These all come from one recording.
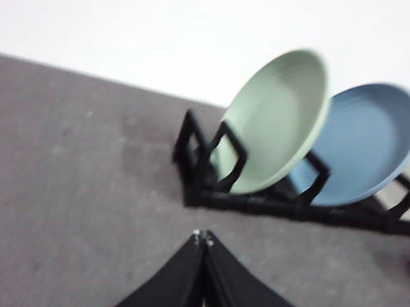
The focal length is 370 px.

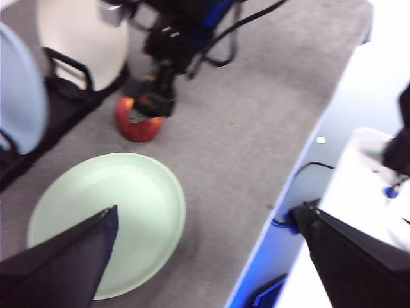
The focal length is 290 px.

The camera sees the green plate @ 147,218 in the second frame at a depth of 0.411 m.
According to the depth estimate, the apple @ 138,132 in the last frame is 0.457 m from the camera.
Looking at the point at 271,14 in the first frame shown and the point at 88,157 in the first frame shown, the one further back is the point at 271,14 in the first frame shown.
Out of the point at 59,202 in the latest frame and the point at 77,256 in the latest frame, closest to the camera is the point at 77,256 in the latest frame.
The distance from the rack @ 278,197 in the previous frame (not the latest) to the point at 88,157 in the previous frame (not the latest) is 0.251 m.
